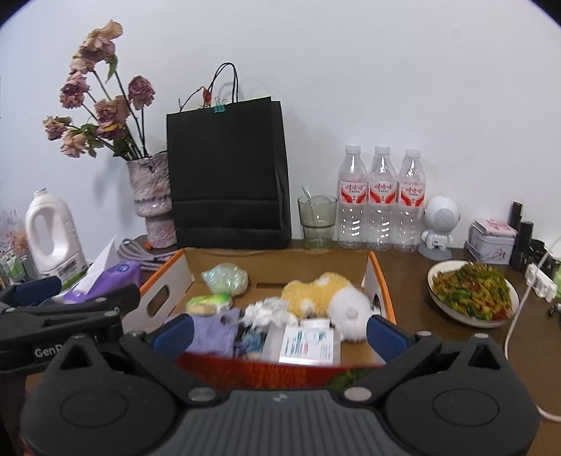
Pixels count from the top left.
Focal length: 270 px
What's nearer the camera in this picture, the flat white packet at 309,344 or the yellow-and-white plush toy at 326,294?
the flat white packet

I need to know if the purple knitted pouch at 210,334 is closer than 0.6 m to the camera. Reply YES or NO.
YES

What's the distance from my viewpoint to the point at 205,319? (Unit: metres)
0.315 m

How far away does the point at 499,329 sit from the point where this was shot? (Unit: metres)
0.286 m

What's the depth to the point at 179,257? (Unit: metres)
0.444 m

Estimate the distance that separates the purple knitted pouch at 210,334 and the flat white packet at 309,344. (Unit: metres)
0.119 m

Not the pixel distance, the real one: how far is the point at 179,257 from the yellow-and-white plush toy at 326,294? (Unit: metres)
0.265 m

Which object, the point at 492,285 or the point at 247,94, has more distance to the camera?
the point at 247,94

